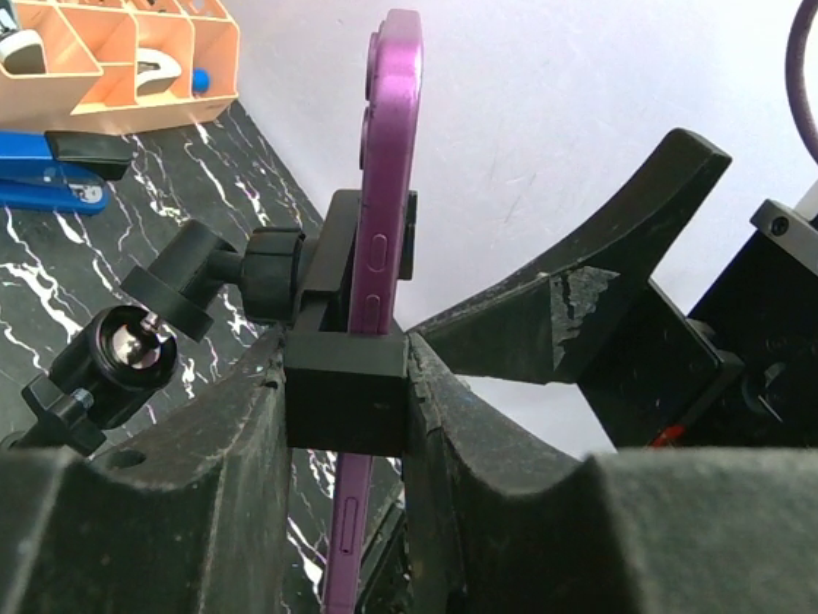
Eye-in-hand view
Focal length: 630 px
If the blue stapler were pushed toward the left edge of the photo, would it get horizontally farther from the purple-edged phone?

Yes.

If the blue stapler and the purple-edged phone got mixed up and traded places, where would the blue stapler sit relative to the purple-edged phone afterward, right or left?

Right.

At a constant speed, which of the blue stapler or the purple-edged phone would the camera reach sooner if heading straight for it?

The purple-edged phone.

